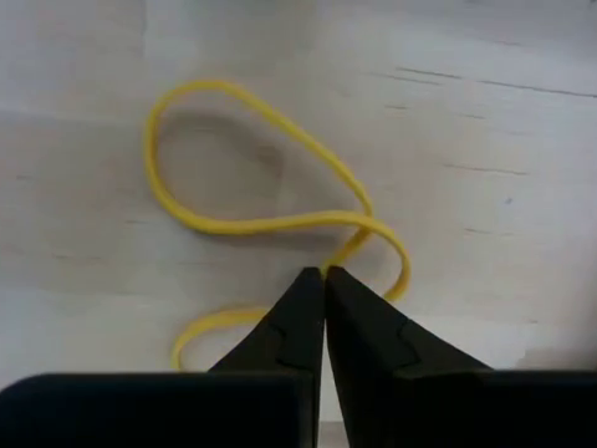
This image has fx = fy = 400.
Range to the point at column 387, row 278? Reply in plain English.
The range from the camera to the point at column 387, row 278 is 0.124 m.

Hey, which is nearer the camera, the point at column 188, row 322 or the point at column 241, row 45? Reply in plain English.
Comparing the point at column 188, row 322 with the point at column 241, row 45, the nearer to the camera is the point at column 241, row 45.

Which one is closer up, the point at column 144, row 344 or the point at column 458, row 29? Reply in plain English.
Comparing how far the point at column 144, row 344 and the point at column 458, row 29 are from the camera, the nearer is the point at column 458, row 29.

